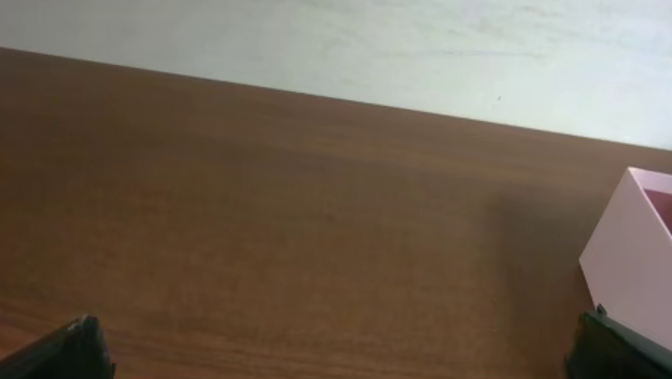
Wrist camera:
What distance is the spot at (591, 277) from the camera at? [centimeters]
Around 36.6 centimetres.

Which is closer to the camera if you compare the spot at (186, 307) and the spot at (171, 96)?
Should be the spot at (186, 307).

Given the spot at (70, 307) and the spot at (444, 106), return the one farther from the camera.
The spot at (444, 106) is the more distant one.

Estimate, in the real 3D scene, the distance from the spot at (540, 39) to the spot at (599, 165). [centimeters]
Looks like 16.4 centimetres.

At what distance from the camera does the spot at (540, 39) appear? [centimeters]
It's about 55.8 centimetres away.

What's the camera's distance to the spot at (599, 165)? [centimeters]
Estimated at 54.8 centimetres.

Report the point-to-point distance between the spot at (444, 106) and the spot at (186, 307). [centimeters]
My estimate is 42.8 centimetres.

